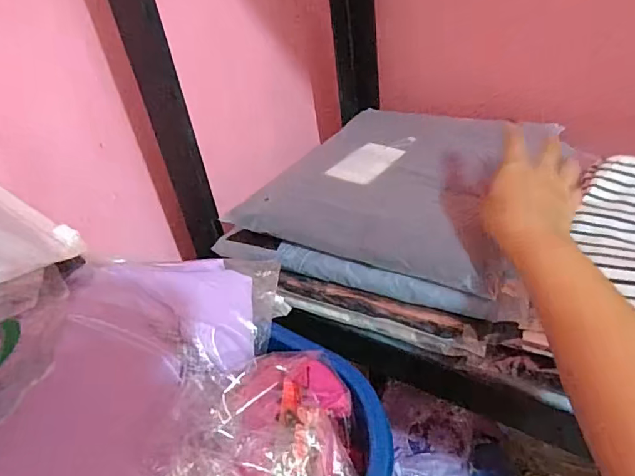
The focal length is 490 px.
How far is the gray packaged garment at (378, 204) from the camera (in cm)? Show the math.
Edge pixels: (222, 219), (460, 242)
Real span: about 27.4 cm
Span in pixels = sqrt((460 - 222)^2 + (242 - 219)^2) = 239 px
Depth = focal length * real span / span in pixels = 490 * 27.4 / 239 = 56.2 cm
